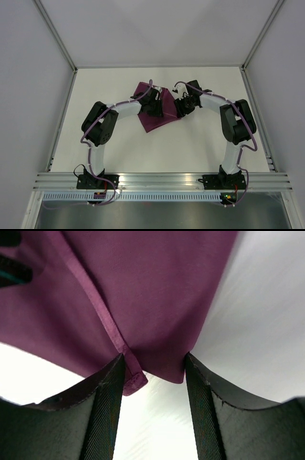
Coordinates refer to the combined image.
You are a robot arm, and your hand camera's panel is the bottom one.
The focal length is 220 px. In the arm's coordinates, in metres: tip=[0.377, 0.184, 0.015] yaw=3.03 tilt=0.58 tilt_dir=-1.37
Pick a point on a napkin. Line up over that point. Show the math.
Napkin: at (147, 260)
Spot straight below the gripper: (154, 356)
Error right in the image ≈ -0.003 m
Error up in the image ≈ 0.063 m
Image right, in the arm's axes = (cos(yaw), sin(yaw)) = (cos(3.03), sin(3.03)) = (-0.994, 0.111)
Image up, in the arm's axes = (-sin(yaw), cos(yaw)) = (-0.111, -0.994)
Move = error right × image right + error up × image up = -0.003 × (-0.994, 0.111) + 0.063 × (-0.111, -0.994) = (-0.004, -0.063) m
Goal = tip + move = (0.377, 0.184) + (-0.004, -0.063) = (0.373, 0.121) m
Distance to move = √((-0.004)² + (-0.063)²) = 0.063 m
Lined up to begin with (within 0.02 m)? 0.063 ≥ 0.02, so no
